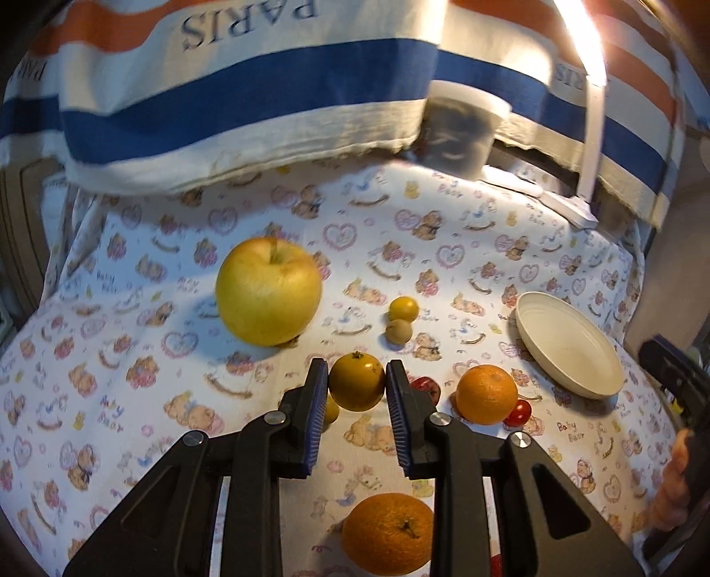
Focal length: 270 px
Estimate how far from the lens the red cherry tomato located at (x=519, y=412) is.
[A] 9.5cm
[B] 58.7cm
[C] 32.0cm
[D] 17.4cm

[D] 17.4cm

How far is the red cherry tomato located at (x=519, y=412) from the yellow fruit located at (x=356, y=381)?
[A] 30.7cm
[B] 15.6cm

[B] 15.6cm

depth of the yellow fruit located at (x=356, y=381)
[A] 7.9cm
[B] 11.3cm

[B] 11.3cm

